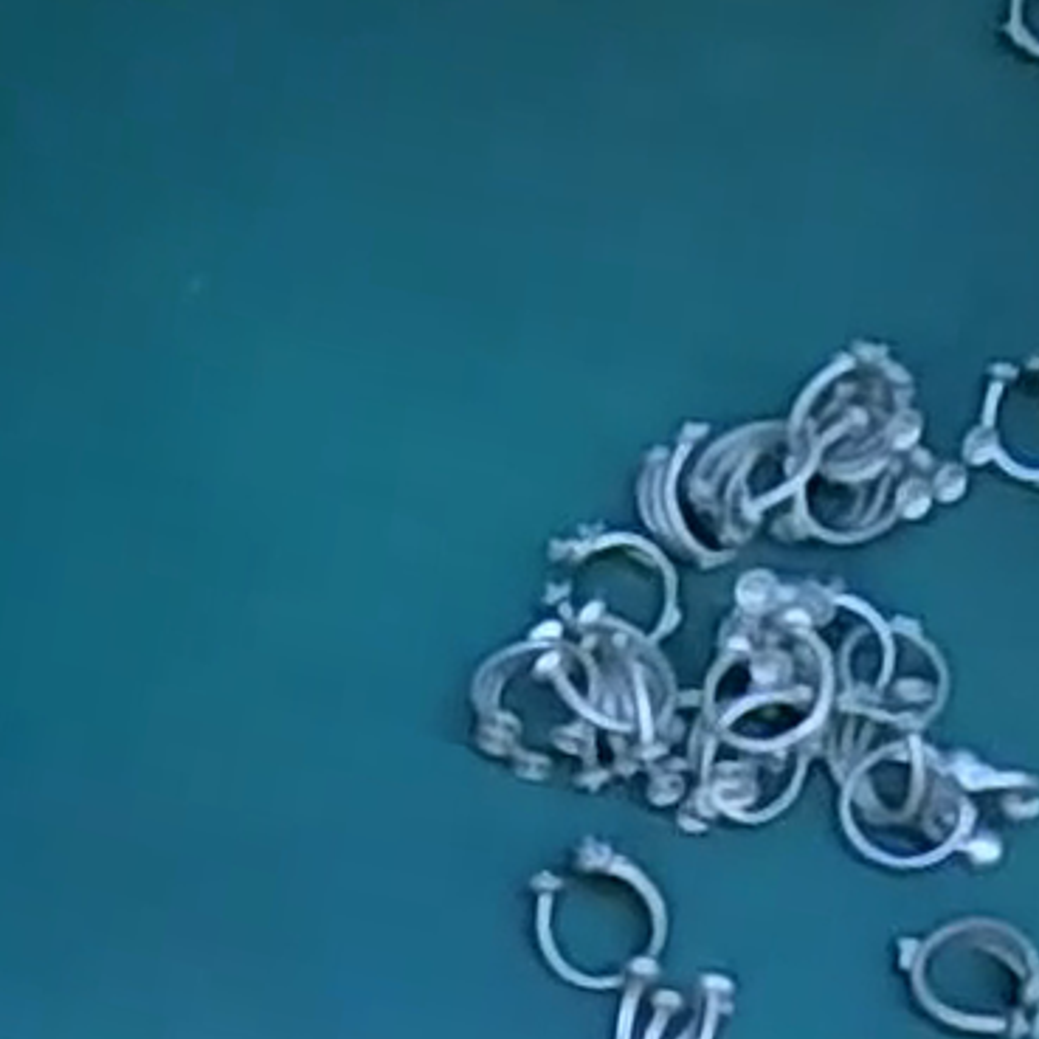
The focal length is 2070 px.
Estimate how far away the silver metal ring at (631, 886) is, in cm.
33.1
